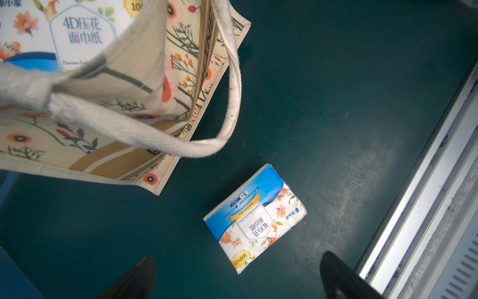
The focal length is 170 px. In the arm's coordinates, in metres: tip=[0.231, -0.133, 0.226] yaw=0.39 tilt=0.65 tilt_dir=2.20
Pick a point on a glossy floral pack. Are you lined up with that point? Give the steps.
Glossy floral pack: at (261, 211)
Where the gripper would land if it went straight down: (255, 211)
Gap right in the picture ≈ 0.010 m
Gap up in the picture ≈ 0.000 m
Picture right, in the arm's axes = (cos(yaw), sin(yaw)) = (cos(0.39), sin(0.39)) = (0.925, 0.380)
Picture up, in the arm's axes = (-sin(yaw), cos(yaw)) = (-0.380, 0.925)
Move = gap right * picture right + gap up * picture up = 0.010 * (0.925, 0.380) + 0.000 * (-0.380, 0.925) = (0.009, 0.004) m
Target = tip + move = (0.231, -0.133) + (0.009, 0.004) = (0.240, -0.129) m
Distance to move = sqrt(0.009^2 + 0.004^2) = 0.010 m
Lined up (within 0.02 m)? 0.010 < 0.02, so yes
